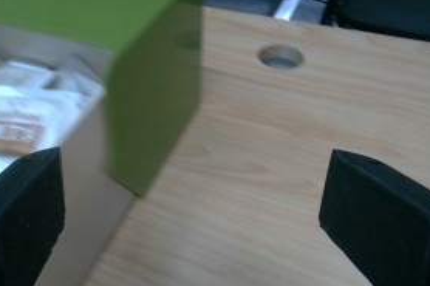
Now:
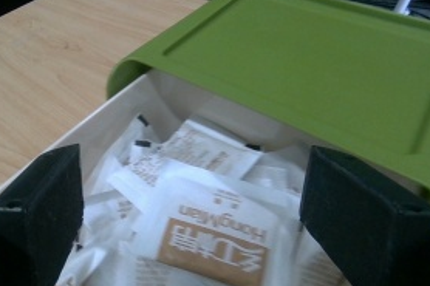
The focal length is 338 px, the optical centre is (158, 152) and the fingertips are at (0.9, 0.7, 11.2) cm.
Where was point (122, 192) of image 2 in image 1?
out of view
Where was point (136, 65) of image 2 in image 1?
out of view
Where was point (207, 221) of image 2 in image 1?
[0, 117]
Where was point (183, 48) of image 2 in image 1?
out of view
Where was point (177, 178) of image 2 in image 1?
out of view
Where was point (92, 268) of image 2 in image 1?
out of view
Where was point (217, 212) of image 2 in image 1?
[9, 110]
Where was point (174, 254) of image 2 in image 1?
out of view
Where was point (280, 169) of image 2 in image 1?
[70, 79]
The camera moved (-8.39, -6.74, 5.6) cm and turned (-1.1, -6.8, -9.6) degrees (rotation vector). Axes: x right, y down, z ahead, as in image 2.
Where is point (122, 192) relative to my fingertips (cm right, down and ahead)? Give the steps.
Match in image 1: out of view, so can't triangulate
Depth: about 16.7 cm
Right of the camera = (x - centre x) * depth / focal length = (122 - 158) * 16.7 / 338 = -1.8 cm
Down from the camera = (y - centre y) * depth / focal length = (192 - 152) * 16.7 / 338 = 2.0 cm
Offset = (right, down, depth) - fingertips = (-1.8, 2.0, 16.7) - (0.9, 0.7, 11.2) = (-2.7, 1.3, 5.5) cm
Between the fingers? no
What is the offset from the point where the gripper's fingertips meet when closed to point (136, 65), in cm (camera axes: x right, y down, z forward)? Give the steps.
Match in image 1: out of view, so can't triangulate
Depth: about 17.3 cm
Right of the camera = (x - centre x) * depth / focal length = (136 - 158) * 17.3 / 338 = -1.1 cm
Down from the camera = (y - centre y) * depth / focal length = (65 - 152) * 17.3 / 338 = -4.5 cm
Offset = (right, down, depth) - fingertips = (-1.1, -4.5, 17.3) - (0.9, 0.7, 11.2) = (-2.0, -5.2, 6.1) cm
Between the fingers? no
